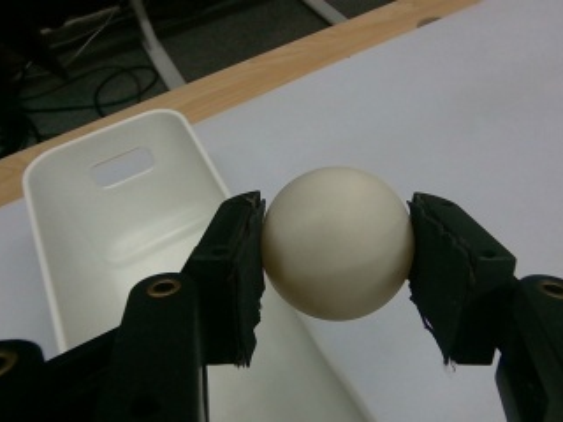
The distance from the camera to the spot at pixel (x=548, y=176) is 302mm.
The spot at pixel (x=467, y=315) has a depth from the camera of 72mm.
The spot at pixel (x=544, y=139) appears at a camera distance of 326mm.
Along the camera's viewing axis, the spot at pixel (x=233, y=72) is 469mm out.
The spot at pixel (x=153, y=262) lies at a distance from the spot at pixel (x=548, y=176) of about 323mm.
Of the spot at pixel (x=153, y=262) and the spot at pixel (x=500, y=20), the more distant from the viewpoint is the spot at pixel (x=500, y=20).
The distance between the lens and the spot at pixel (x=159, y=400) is 50mm.
